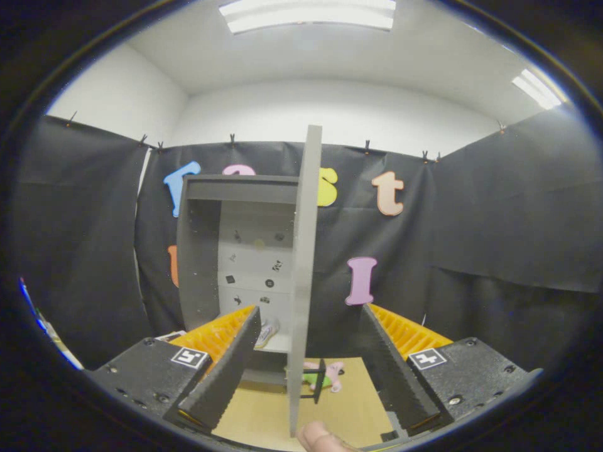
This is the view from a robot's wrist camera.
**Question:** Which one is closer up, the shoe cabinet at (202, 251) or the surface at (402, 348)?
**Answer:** the surface at (402, 348)

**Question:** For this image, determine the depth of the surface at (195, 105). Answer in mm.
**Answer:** 1306 mm

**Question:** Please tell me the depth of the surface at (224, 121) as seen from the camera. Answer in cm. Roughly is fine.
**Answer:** 125 cm

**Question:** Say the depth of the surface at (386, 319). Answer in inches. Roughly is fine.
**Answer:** 5 in

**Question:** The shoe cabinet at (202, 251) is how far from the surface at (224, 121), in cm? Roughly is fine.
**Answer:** 117 cm

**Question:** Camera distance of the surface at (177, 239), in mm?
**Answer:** 553 mm

